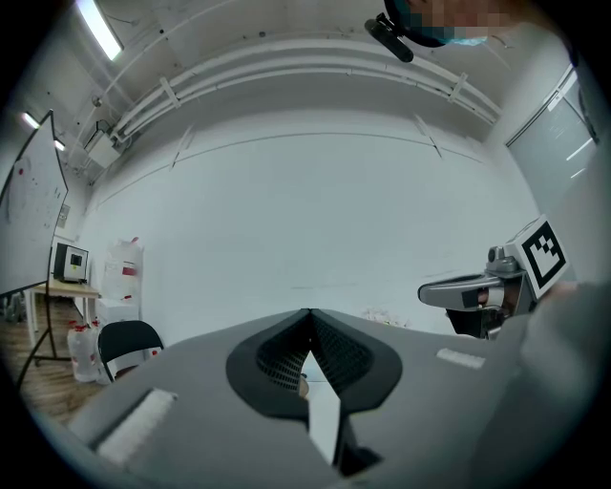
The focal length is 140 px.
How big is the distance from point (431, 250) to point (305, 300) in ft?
2.50

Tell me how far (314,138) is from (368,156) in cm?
40.7

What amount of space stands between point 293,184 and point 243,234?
1.329 feet

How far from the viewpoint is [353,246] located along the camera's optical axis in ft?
2.34

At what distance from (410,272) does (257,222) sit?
2.882ft

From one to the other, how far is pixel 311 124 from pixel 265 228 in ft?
3.03

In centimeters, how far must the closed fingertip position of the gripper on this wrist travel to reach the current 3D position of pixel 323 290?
58.6

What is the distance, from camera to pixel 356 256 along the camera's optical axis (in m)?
0.70

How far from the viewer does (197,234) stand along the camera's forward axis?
0.77 metres

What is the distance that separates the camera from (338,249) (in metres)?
0.71

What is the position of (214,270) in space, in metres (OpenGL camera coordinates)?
(-0.509, -0.153, -0.707)

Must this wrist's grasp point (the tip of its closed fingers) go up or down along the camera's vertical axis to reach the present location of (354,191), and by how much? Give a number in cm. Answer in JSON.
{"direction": "up", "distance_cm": 35.5}

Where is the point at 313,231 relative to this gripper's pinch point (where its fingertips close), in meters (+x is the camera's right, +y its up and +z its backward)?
(0.026, 0.113, -0.630)

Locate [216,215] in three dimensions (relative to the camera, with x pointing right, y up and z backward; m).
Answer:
(-0.556, 0.170, -0.791)

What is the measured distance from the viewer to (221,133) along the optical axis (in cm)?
104.8

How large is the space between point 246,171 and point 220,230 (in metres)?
0.43

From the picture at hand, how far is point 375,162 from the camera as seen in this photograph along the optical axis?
84.5cm

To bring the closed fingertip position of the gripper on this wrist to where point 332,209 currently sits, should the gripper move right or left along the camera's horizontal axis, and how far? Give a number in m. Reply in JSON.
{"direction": "right", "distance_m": 0.132}

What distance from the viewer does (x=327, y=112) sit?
1055 mm

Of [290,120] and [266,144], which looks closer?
[266,144]

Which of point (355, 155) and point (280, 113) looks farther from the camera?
point (280, 113)

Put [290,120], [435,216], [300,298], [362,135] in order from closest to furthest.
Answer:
[300,298] → [435,216] → [362,135] → [290,120]

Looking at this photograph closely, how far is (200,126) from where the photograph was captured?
1124 millimetres

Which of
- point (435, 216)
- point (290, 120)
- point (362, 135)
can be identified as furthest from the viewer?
point (290, 120)

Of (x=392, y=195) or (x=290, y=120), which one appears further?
(x=290, y=120)

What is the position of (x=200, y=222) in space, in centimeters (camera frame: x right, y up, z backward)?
(-66.8, 13.2, -78.5)

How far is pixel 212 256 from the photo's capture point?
0.73m
